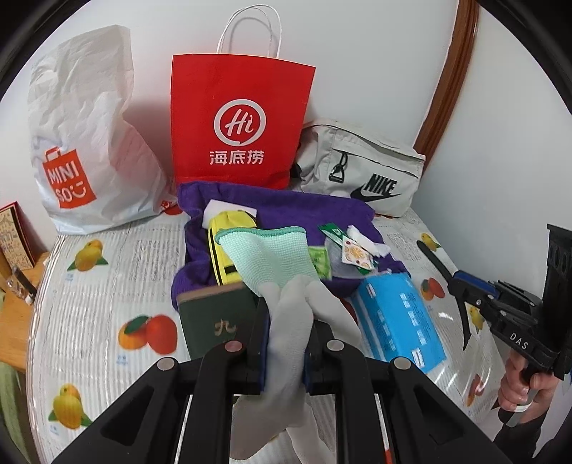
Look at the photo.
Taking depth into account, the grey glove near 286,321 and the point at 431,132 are 77.6 cm apart.
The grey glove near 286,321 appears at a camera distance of 9.4 cm.
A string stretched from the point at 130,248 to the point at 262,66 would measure 35.3 cm.
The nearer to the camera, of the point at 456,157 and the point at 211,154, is the point at 211,154.
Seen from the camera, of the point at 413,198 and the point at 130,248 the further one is the point at 413,198.
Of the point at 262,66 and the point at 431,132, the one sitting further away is the point at 431,132.
